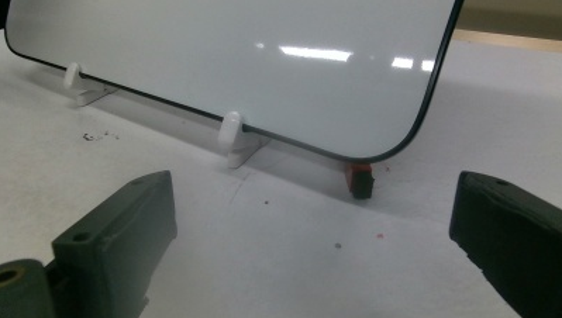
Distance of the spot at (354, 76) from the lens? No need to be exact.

16 cm

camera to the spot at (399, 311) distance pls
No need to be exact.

13 cm

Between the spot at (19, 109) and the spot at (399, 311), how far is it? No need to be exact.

33 cm

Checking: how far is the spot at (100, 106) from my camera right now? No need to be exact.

26 cm

